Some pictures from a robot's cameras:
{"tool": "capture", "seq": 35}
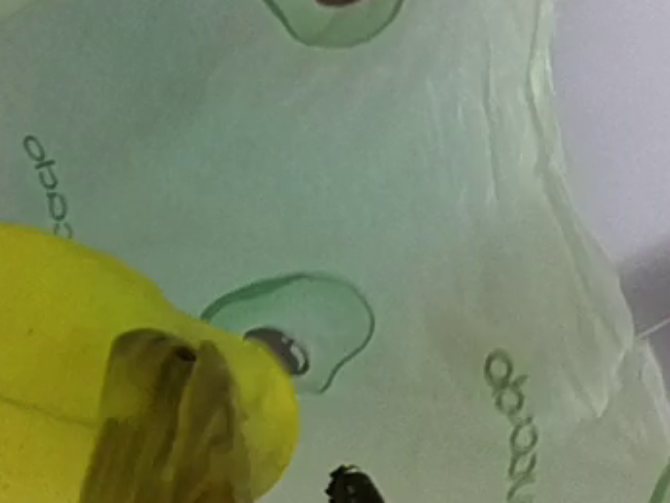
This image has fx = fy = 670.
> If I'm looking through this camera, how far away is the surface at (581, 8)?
536 mm.
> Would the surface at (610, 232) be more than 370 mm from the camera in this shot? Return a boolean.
True
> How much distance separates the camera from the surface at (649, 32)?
516 mm.
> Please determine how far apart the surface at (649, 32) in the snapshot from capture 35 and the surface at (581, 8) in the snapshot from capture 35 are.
64 mm.
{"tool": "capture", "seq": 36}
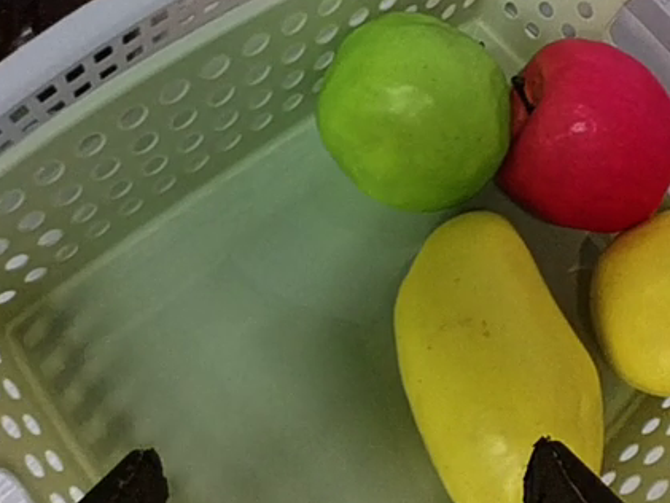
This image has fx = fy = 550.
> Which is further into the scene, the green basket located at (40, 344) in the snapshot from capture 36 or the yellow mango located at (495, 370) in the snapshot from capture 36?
The green basket.
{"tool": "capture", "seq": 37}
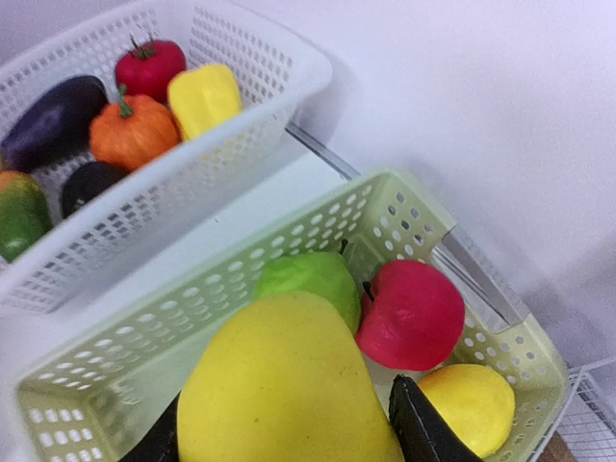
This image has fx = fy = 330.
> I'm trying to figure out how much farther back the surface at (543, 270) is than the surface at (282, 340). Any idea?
163 mm.
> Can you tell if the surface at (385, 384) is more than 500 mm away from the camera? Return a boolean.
False
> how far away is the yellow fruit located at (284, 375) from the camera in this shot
64 mm.
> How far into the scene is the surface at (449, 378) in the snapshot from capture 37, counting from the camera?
185 mm.
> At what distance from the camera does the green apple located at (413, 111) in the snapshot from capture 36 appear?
171 mm.
